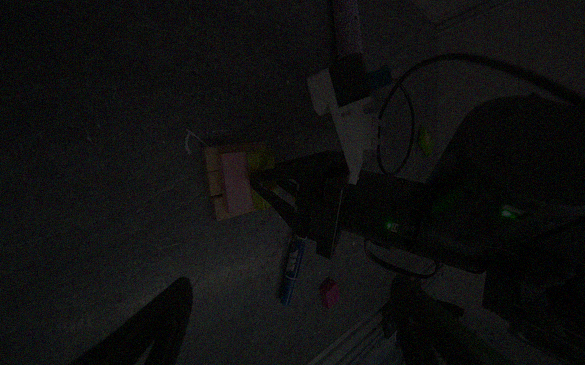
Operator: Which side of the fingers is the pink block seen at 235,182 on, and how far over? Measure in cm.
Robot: 5.8 left
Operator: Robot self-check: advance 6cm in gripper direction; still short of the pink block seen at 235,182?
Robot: yes
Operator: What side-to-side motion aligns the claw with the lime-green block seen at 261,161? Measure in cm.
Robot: 3.2 left
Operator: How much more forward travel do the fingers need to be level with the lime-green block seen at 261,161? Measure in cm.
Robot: 15.7
